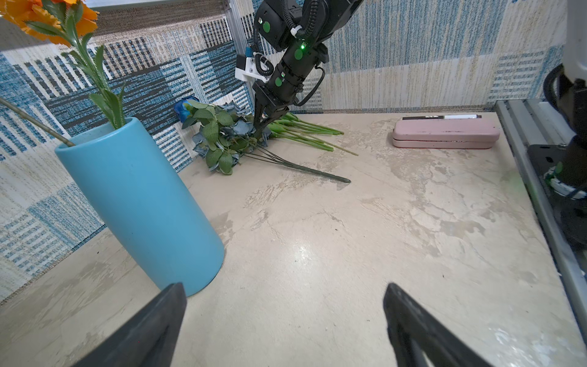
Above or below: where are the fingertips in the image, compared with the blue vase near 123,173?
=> The fingertips appear below the blue vase near 123,173 in the image.
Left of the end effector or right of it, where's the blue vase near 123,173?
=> I'd say left.
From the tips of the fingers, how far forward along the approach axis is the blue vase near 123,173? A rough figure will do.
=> About 0.12 metres.
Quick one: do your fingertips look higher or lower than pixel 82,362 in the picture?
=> The fingertips are higher in the picture.
